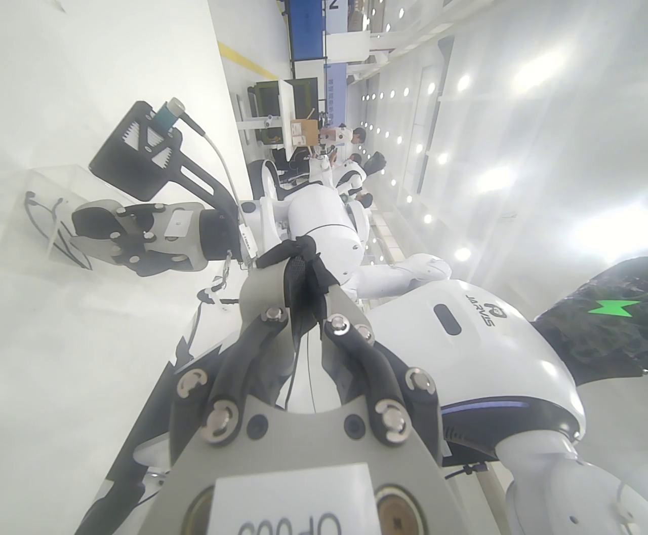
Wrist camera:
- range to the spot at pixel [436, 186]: 204.8 inches
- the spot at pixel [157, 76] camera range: 14.7 inches
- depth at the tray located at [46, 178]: 8.5 inches
